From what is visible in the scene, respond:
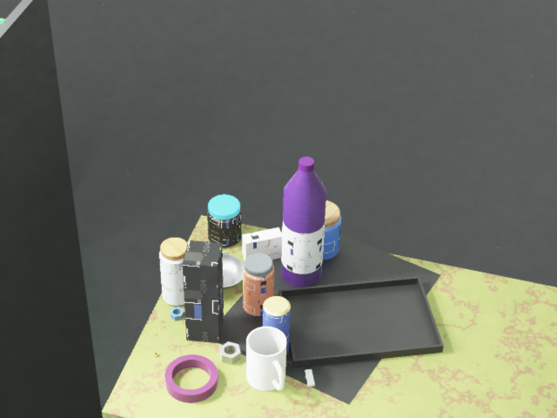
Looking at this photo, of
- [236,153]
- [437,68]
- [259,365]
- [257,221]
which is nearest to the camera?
[259,365]

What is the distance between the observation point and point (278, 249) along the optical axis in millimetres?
2474

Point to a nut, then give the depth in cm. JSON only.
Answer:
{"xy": [230, 357], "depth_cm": 224.5}

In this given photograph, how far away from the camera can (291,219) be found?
2309 millimetres

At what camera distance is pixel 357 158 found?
4.133 m

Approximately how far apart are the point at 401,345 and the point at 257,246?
0.385 meters

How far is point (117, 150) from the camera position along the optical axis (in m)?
4.145

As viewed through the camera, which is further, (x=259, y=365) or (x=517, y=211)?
(x=517, y=211)

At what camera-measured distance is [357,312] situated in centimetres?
237.0

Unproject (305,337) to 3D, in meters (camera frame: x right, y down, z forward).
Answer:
(0.054, 0.263, 2.313)

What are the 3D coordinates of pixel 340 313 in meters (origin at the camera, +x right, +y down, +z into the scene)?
(0.130, 0.218, 2.367)

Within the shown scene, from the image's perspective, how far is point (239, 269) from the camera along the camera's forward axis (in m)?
2.446

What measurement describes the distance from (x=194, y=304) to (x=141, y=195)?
5.797ft

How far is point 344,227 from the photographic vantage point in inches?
151.48

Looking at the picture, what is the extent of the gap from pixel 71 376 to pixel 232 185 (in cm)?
125.4

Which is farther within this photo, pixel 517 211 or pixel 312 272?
pixel 517 211

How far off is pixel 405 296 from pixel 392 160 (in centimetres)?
176.6

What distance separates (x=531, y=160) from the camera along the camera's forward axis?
4145 millimetres

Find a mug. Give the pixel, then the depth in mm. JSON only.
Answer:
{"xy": [266, 359], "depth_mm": 2148}
